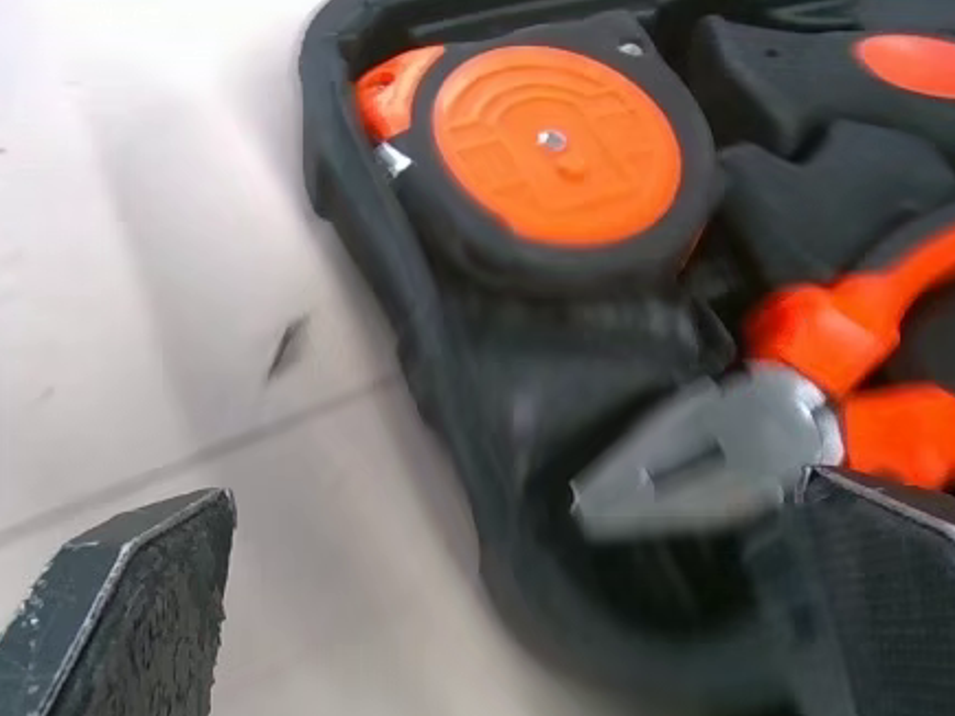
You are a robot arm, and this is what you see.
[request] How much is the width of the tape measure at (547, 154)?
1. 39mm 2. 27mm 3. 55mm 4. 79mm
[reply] 3.
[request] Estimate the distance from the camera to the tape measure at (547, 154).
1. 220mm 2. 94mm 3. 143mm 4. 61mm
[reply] 3.
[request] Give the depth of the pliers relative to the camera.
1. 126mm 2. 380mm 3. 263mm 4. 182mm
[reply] 1.
